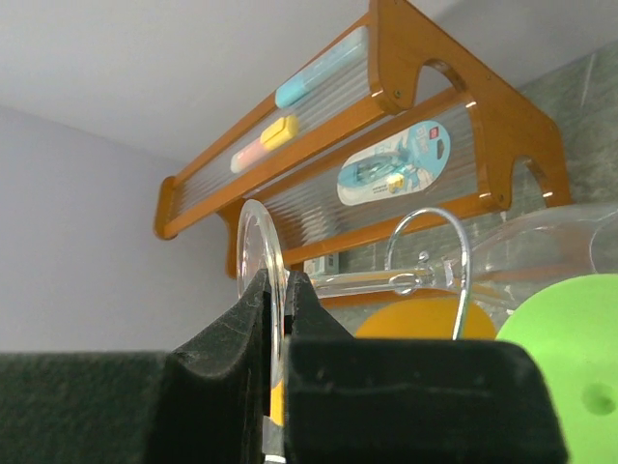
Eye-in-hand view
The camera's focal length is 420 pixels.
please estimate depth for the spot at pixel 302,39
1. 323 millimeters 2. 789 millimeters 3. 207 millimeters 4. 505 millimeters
4. 505 millimeters
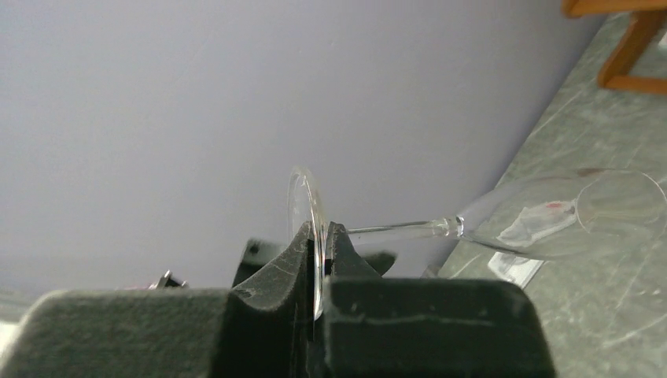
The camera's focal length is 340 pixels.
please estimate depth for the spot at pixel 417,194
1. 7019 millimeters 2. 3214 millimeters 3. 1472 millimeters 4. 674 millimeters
4. 674 millimeters
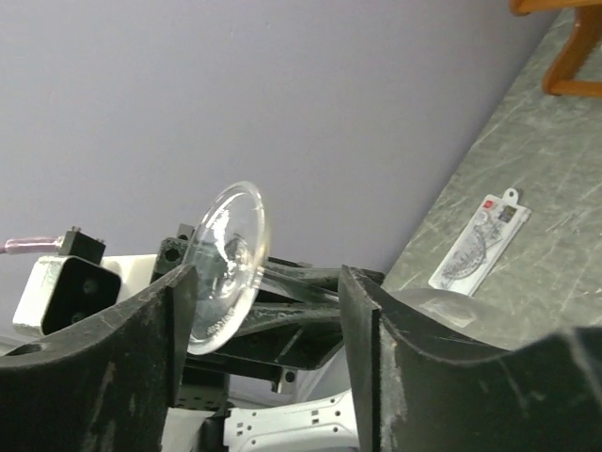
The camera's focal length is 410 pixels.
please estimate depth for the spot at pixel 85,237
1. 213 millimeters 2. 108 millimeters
1. 213 millimeters
